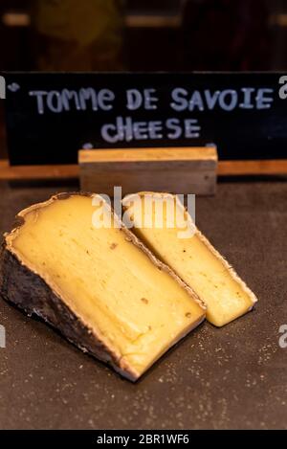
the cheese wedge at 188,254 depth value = 511 mm
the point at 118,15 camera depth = 652 mm
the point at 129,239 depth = 505 mm
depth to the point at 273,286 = 520 mm
